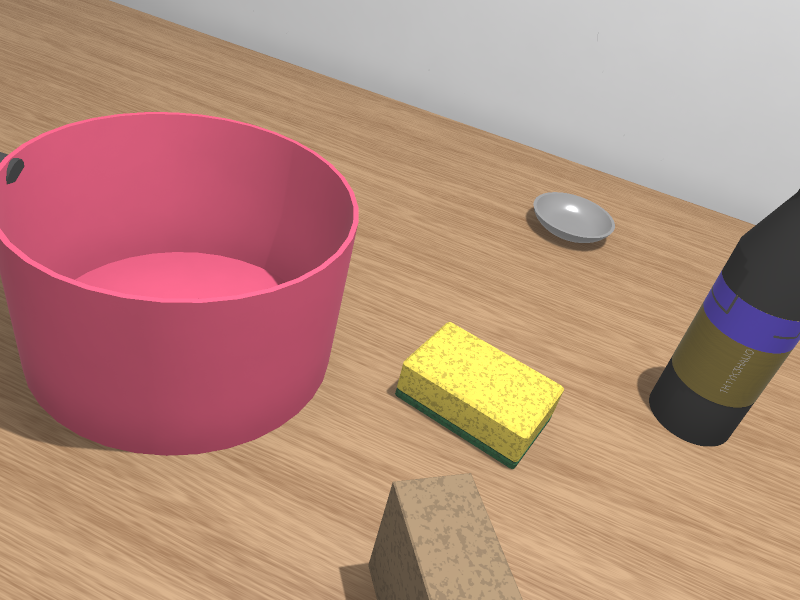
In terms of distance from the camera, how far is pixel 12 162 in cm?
39.7

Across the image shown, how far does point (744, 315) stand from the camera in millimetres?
429

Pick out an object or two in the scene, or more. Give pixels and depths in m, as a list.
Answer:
- bowl (573, 217): 0.702 m
- pot (176, 242): 0.535 m

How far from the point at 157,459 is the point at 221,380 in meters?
0.068

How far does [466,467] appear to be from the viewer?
0.435m

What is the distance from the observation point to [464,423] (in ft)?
1.460

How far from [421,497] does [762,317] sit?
24.2cm

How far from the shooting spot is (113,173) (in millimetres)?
478

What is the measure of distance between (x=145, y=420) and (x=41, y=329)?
70mm

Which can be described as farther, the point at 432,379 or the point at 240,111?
the point at 240,111

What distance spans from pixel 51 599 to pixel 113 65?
622mm

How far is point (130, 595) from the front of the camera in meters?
0.337

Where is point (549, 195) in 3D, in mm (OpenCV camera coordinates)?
(147, -103, 700)

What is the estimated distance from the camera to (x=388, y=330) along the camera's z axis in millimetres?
522

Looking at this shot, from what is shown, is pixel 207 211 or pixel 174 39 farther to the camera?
pixel 174 39

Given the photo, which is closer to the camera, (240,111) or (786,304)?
(786,304)

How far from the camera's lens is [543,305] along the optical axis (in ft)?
1.913

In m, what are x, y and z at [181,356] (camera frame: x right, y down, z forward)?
(-0.109, 0.028, 0.353)
